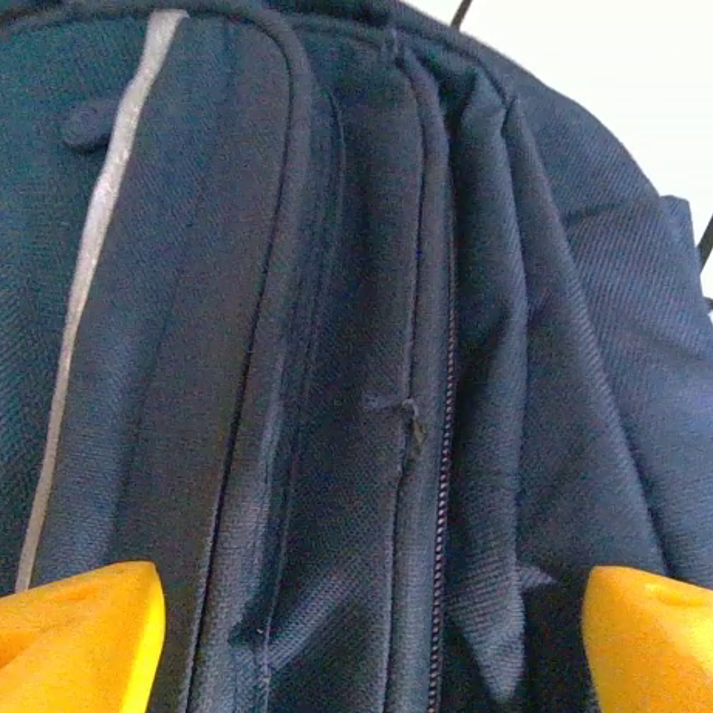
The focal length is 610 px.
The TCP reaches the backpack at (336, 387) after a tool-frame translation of 0.3 in to the left, 0.8 in up and 1.3 in forward.
